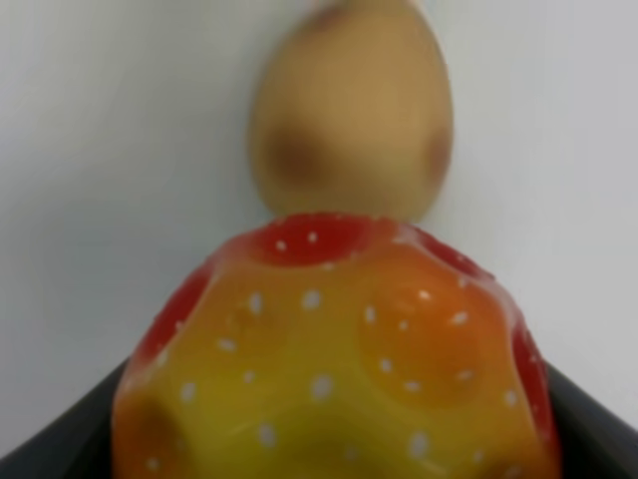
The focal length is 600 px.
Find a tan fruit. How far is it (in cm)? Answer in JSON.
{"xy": [349, 114], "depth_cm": 15.6}
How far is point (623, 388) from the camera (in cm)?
20.6
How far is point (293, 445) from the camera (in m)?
0.073
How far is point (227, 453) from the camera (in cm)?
7.2
